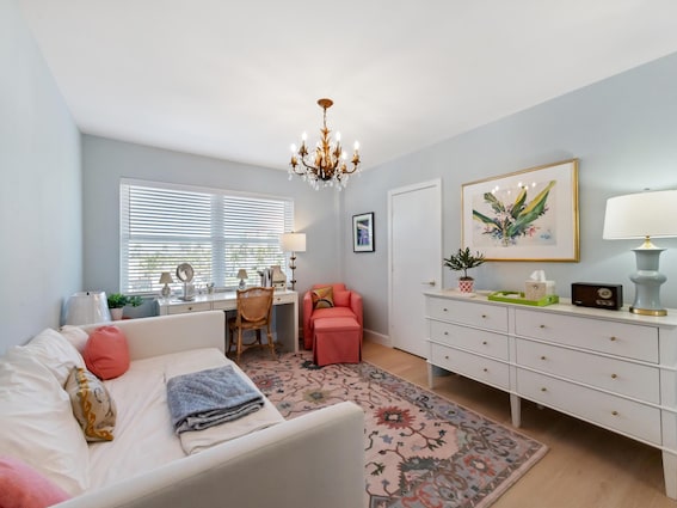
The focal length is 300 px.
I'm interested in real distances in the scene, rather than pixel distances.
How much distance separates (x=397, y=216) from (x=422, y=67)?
1937mm

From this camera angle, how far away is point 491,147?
2719 millimetres

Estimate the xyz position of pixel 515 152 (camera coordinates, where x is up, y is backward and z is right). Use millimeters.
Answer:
(881, -2554, 1536)

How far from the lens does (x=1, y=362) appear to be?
1208mm

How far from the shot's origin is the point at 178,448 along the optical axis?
4.00 feet

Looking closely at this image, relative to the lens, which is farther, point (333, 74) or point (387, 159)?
point (387, 159)

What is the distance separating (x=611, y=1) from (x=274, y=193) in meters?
3.54

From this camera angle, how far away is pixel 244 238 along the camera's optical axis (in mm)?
3969

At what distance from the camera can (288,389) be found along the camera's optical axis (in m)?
2.65

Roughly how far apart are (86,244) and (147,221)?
0.58m

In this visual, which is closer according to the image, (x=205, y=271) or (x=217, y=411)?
(x=217, y=411)

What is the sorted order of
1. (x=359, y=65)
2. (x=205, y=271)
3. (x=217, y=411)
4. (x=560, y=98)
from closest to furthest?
(x=217, y=411) → (x=359, y=65) → (x=560, y=98) → (x=205, y=271)

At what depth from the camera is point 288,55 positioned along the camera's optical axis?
1830 mm

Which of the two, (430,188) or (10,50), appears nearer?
(10,50)

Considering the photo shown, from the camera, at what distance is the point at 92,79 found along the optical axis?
213 centimetres

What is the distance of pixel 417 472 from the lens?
1647 mm

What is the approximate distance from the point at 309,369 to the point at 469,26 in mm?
3007

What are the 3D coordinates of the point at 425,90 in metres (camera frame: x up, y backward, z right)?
(1.22, -2.20, 0.65)

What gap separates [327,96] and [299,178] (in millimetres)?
2097

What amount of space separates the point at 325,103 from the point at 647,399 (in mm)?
2705

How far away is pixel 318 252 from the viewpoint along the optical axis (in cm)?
446

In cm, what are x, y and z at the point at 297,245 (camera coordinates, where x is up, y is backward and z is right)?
(11, -385, -52)

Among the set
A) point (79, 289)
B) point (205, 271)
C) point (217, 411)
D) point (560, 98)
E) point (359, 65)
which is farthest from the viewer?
point (205, 271)
